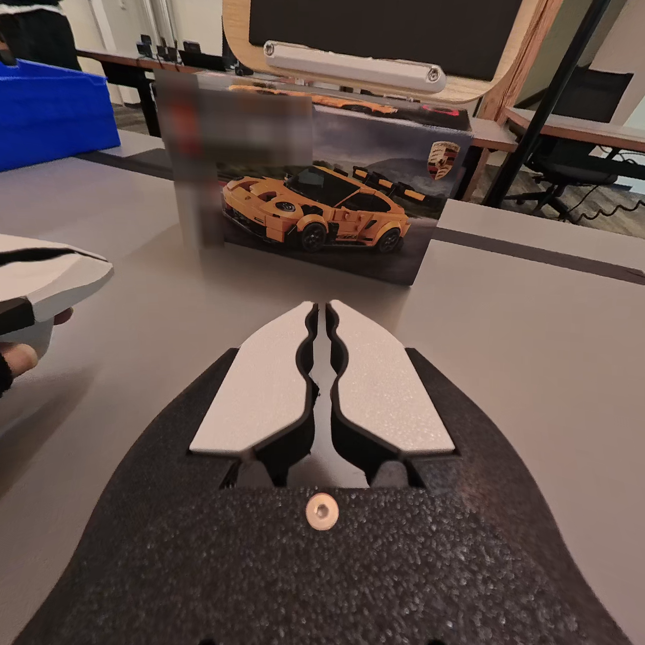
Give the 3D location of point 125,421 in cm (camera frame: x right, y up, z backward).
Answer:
(-12.0, -6.0, -16.5)

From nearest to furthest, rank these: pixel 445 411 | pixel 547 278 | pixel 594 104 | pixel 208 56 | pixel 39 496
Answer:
1. pixel 445 411
2. pixel 39 496
3. pixel 547 278
4. pixel 208 56
5. pixel 594 104

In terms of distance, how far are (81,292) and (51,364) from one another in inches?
3.49

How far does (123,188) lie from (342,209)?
1.162 ft

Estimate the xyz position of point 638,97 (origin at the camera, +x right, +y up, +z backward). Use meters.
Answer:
(3.574, 2.543, -3.065)

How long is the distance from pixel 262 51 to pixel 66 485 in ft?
1.509

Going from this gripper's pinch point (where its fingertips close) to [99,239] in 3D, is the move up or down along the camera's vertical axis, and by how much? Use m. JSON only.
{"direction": "up", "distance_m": 0.083}

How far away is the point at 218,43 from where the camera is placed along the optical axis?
368.9cm

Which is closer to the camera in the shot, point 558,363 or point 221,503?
point 221,503

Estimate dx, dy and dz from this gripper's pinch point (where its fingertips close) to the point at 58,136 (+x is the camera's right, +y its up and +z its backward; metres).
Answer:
(-0.426, 0.291, -0.292)

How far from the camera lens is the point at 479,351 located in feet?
0.787

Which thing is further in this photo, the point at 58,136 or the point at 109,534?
the point at 58,136

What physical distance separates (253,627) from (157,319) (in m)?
0.232

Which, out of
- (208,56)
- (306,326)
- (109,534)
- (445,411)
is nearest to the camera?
(109,534)

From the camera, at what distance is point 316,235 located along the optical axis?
279 mm

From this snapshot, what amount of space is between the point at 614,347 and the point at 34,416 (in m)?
0.466

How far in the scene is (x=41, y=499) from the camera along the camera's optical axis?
134 mm

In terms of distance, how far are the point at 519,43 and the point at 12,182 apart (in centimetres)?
64.2

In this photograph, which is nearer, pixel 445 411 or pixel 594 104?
pixel 445 411

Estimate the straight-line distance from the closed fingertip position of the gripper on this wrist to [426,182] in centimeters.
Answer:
15.1

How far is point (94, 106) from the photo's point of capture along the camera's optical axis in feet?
1.522

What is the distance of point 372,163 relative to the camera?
218 millimetres

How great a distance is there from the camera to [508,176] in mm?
1231

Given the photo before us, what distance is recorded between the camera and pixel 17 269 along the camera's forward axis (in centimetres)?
12.2

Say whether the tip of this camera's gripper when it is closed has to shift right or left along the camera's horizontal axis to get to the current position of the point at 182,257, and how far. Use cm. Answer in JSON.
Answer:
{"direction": "left", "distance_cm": 15.1}

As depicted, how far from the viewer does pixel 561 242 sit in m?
0.426

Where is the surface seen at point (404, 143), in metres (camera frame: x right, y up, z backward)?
(0.062, 0.134, -0.203)
